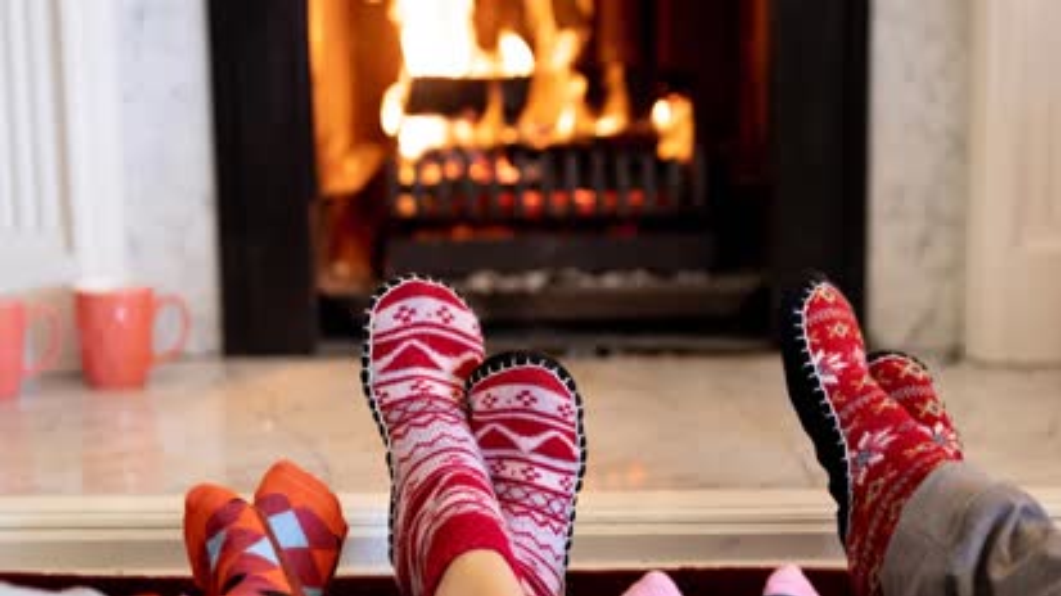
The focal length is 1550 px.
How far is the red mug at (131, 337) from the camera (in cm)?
192.0
